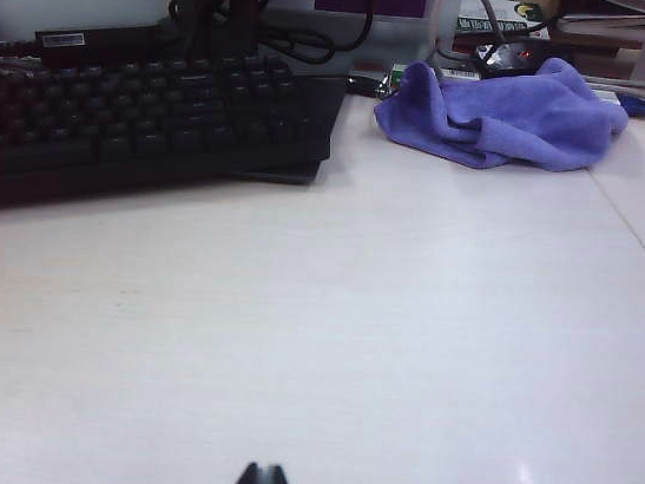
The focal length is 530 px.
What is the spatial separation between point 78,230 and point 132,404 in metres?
0.15

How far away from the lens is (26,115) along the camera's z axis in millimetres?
387

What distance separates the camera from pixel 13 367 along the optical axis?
0.26 meters

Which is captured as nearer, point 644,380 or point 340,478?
point 340,478

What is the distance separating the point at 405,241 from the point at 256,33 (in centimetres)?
26.2

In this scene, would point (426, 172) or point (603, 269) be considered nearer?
point (603, 269)

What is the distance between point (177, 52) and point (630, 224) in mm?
410

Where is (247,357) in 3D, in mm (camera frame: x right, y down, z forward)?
(-39, 59, 272)

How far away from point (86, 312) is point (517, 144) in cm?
35.0

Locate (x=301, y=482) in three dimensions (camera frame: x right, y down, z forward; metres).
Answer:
(-0.009, 0.099, 0.219)

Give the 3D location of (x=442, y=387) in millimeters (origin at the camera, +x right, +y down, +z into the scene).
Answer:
(59, 72, 263)

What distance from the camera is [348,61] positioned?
1.882 ft

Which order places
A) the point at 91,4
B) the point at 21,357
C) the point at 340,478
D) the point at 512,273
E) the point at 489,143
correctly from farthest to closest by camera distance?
the point at 91,4 → the point at 489,143 → the point at 512,273 → the point at 21,357 → the point at 340,478

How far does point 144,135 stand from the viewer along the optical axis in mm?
378

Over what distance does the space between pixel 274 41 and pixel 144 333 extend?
1.193ft

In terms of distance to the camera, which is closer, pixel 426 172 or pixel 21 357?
pixel 21 357

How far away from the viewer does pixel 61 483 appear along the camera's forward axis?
21.3 centimetres

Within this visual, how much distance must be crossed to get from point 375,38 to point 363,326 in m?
0.37

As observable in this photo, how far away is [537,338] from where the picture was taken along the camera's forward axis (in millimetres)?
295

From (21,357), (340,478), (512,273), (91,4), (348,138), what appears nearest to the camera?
(340,478)

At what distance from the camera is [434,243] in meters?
0.36

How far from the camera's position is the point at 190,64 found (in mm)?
459

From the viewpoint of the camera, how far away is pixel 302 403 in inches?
9.88
